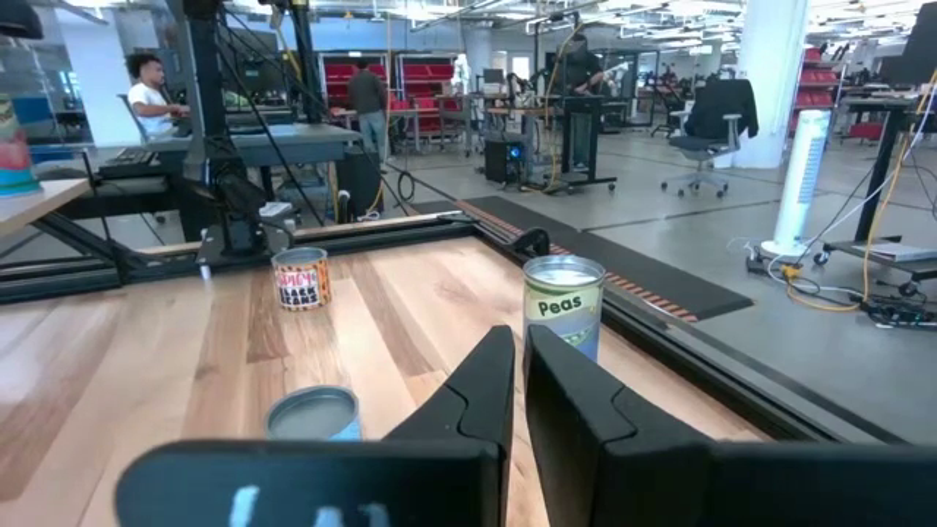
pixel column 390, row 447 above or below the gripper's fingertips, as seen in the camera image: below
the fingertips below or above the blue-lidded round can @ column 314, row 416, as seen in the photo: above
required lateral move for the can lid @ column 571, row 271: right
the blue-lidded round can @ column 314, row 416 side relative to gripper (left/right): left
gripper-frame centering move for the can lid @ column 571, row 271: right: 7 cm, down: 9 cm
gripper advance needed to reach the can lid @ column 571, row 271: 27 cm
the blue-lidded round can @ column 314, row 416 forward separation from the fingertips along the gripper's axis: 19 cm
